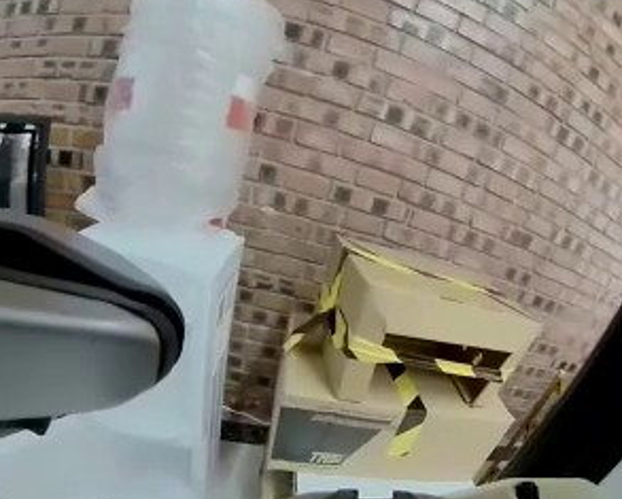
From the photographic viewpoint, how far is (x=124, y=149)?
55.6 centimetres

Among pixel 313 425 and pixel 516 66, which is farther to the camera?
pixel 516 66

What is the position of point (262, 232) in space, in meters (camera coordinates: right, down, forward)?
(-0.137, -0.049, 0.933)

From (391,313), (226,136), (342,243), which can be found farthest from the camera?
(342,243)

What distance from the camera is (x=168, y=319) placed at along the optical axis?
0.276 feet

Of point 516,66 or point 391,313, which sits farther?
point 516,66

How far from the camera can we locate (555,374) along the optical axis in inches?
41.96

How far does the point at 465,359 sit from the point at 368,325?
231 millimetres

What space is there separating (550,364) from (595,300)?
33.5 centimetres

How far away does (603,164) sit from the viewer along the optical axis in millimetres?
839

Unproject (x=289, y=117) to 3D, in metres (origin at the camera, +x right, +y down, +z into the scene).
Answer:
(-0.060, -0.339, 0.846)

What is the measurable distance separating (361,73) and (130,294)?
878 mm

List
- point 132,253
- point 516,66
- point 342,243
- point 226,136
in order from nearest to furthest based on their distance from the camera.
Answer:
point 132,253, point 226,136, point 342,243, point 516,66

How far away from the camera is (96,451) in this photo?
68.5cm

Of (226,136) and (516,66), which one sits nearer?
(226,136)

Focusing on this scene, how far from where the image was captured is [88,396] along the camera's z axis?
67mm

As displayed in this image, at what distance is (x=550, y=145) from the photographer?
83.7 centimetres

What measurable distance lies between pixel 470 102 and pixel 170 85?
731 millimetres

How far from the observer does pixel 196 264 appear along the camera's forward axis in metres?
0.574

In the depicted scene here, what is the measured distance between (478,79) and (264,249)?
2.509 feet

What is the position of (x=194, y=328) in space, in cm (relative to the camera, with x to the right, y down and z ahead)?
(-21.7, 13.6, 57.7)

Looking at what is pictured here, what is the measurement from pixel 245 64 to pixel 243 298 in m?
0.642

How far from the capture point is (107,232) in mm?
577
